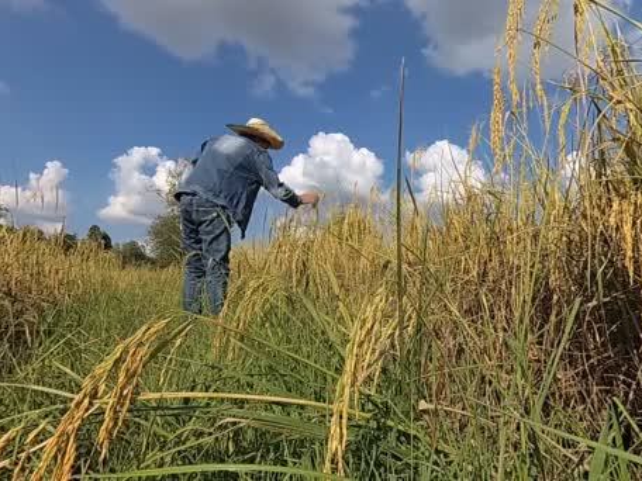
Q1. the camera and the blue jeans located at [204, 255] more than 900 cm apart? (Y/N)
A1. N.

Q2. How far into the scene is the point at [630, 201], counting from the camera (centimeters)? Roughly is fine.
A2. About 213 cm.

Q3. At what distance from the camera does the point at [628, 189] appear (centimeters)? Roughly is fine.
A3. About 215 cm.

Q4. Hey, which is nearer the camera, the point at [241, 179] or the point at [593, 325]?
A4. The point at [593, 325].

